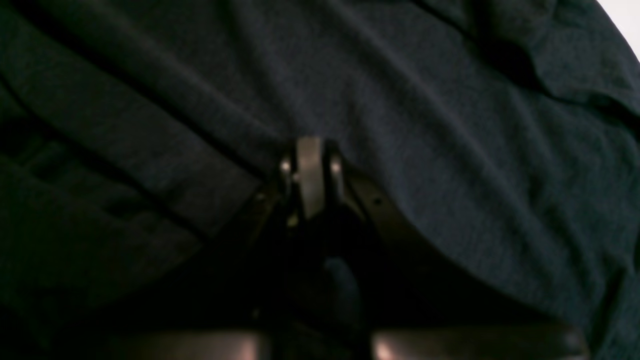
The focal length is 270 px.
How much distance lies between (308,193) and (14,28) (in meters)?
0.15

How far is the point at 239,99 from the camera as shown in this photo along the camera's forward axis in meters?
0.12

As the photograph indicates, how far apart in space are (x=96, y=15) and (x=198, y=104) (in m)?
0.06

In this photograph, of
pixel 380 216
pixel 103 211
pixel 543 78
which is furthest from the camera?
pixel 543 78

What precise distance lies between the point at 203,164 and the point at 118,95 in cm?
4.8

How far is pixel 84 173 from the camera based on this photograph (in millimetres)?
109

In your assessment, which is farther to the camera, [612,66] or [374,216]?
[612,66]

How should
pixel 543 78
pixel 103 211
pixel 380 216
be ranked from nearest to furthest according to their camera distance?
pixel 380 216 < pixel 103 211 < pixel 543 78

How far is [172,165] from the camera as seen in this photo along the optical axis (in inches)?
4.43

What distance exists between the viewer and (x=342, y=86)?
133 mm

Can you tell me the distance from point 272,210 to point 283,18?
0.10 m

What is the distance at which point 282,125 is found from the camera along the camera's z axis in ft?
0.41

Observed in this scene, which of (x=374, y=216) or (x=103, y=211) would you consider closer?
(x=374, y=216)

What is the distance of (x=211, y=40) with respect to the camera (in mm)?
126

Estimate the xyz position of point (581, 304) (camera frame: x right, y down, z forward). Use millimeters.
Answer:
(122, 58, 127)

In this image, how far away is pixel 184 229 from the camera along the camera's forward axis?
0.11 metres

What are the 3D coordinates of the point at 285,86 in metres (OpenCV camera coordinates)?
(-0.016, -0.043, 0.126)

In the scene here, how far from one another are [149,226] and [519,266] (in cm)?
16.3

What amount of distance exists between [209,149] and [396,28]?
0.380 feet

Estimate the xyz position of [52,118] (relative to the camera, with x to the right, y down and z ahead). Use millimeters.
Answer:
(-108, -25, 109)

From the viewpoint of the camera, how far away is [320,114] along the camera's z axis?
0.13 m

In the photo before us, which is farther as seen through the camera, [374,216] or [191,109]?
[191,109]

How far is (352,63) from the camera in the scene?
134 millimetres
